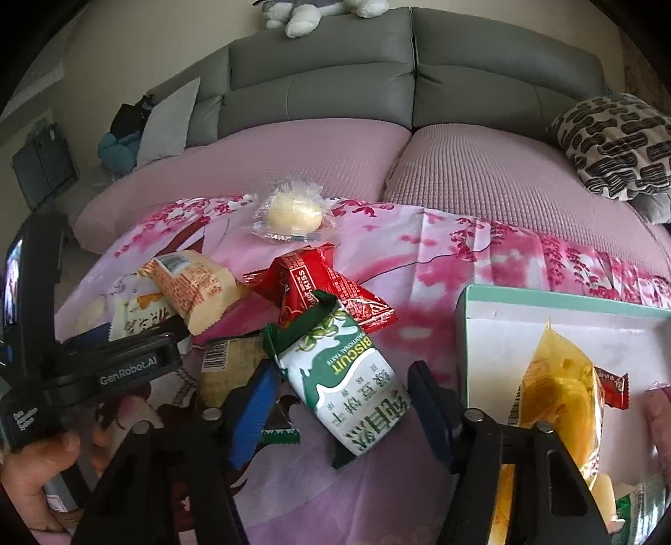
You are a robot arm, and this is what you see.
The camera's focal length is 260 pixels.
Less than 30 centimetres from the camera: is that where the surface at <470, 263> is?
Yep

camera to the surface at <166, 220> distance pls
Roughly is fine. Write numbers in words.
Thirty-two centimetres

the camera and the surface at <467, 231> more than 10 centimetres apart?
Yep

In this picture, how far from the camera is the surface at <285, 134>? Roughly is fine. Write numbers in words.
Fifty-eight centimetres

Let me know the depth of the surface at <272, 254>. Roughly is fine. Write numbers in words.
Twenty-two centimetres

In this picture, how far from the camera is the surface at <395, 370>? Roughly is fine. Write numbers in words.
Fourteen centimetres

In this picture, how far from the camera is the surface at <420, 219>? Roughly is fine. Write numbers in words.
Twenty-four centimetres

